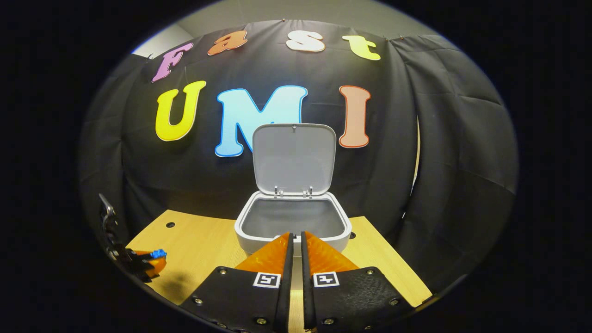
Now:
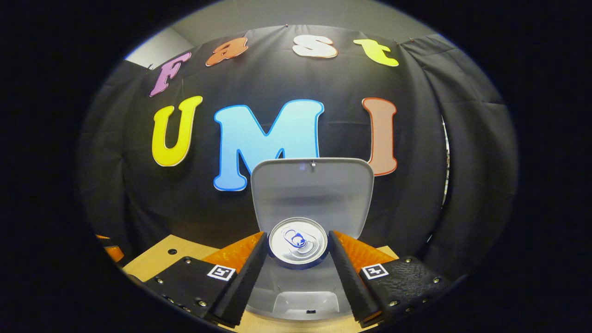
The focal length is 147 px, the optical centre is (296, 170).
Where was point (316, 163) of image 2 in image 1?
[296, 126]
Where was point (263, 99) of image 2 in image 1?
[258, 84]
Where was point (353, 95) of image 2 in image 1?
[333, 83]
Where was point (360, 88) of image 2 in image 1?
[340, 77]
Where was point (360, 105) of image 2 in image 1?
[338, 91]
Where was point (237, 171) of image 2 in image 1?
[235, 140]
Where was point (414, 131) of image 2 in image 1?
[386, 114]
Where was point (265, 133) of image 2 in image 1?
[260, 110]
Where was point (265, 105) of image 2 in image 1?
[260, 89]
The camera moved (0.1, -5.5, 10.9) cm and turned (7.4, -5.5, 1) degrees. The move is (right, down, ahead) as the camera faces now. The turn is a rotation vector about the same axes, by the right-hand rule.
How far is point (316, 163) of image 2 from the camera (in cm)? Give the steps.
Match in image 1: (296, 126)
Lens distortion: too large to triangulate
Depth by eye ≈ 21.2 cm
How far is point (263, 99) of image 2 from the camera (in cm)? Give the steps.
Match in image 1: (258, 84)
Lens distortion: too large to triangulate
Depth by eye ≈ 39.6 cm
